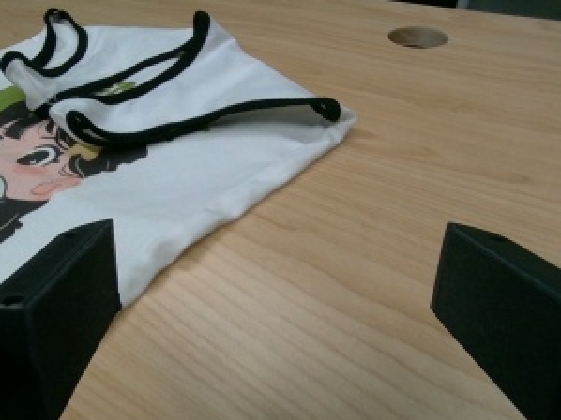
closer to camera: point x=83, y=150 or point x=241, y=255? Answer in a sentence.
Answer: Point x=83, y=150 and point x=241, y=255 differ in depth, and the closer of them is point x=241, y=255.
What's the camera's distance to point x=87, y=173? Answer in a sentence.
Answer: Point x=87, y=173 is at a depth of 225 millimeters.
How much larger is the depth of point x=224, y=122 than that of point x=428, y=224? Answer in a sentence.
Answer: In this image, point x=224, y=122 is behind point x=428, y=224 by roughly 63 millimeters.
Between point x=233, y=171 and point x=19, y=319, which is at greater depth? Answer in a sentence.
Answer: Between point x=19, y=319 and point x=233, y=171, the one that lies farther from the camera is point x=233, y=171.
